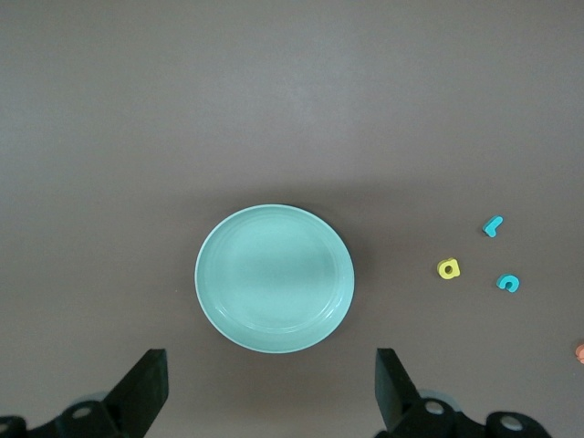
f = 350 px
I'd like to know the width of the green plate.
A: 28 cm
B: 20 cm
B
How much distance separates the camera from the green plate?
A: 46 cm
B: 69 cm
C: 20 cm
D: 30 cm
A
